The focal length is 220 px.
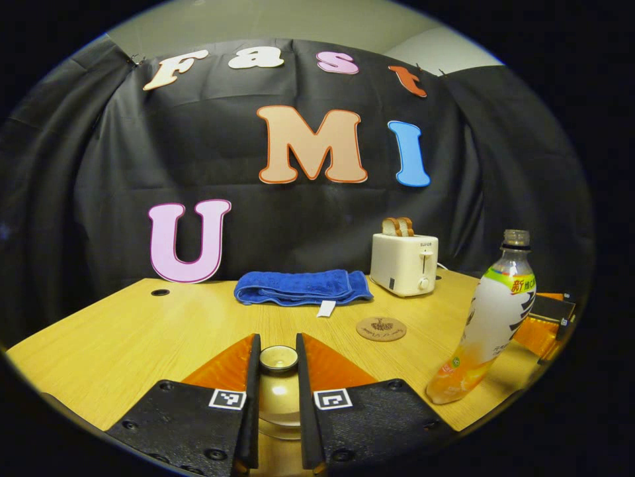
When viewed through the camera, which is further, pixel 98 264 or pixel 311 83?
pixel 311 83

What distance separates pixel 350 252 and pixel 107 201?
0.850m

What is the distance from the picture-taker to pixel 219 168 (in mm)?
575

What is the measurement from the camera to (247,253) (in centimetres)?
61.3

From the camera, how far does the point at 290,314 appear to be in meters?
0.394

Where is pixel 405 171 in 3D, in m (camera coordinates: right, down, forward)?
(0.315, -0.261, 0.665)

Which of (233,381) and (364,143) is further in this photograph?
(364,143)

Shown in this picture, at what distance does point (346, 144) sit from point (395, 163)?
7.30 inches

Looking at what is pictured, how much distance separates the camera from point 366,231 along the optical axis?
668 mm

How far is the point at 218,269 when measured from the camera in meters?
0.597

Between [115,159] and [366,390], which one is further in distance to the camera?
[115,159]

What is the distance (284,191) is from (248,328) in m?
0.448

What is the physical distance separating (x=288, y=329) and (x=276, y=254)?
0.340 m

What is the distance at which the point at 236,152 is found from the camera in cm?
57.8

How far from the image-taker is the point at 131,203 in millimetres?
503

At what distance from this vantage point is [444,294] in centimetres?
46.5

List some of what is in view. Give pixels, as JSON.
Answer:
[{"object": "cream teacup lid", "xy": [278, 391]}, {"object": "bottle", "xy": [491, 318]}]

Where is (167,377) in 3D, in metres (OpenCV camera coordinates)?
(-0.168, 0.192, 0.150)
